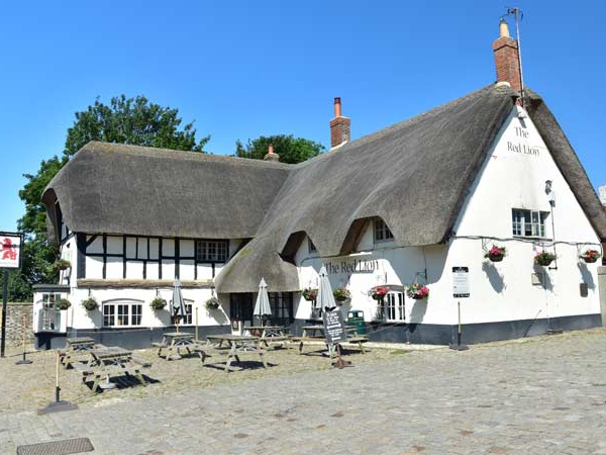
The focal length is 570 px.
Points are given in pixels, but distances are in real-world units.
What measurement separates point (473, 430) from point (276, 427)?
234 cm

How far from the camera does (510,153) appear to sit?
56.1 feet

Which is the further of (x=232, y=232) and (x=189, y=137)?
(x=189, y=137)

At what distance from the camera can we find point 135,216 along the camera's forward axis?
2065 centimetres

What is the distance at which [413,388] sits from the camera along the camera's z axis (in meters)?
9.05

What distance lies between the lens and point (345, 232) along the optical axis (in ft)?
55.8

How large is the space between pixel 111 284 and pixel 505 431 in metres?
16.5

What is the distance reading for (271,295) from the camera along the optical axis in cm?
2167

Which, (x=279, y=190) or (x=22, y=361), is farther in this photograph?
(x=279, y=190)

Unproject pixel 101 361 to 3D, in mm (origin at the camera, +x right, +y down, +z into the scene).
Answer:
(-4122, 2737, 11712)

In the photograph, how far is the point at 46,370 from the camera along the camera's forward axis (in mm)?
14353

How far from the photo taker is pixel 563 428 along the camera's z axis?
602 cm

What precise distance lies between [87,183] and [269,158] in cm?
1254

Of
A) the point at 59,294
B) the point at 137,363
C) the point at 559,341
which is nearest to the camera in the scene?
the point at 137,363

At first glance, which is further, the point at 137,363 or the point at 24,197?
the point at 24,197

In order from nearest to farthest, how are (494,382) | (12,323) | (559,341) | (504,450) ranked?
1. (504,450)
2. (494,382)
3. (559,341)
4. (12,323)

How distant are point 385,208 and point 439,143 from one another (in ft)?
9.26

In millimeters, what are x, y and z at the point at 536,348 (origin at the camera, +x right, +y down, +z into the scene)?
(5513, 2845, 13535)

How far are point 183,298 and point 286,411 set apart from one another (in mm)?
13919

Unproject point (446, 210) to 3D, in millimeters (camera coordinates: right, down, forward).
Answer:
(3613, -419, 14403)

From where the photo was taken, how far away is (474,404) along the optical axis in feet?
24.5

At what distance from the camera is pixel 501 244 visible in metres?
16.3

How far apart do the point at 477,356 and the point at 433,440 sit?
7228mm
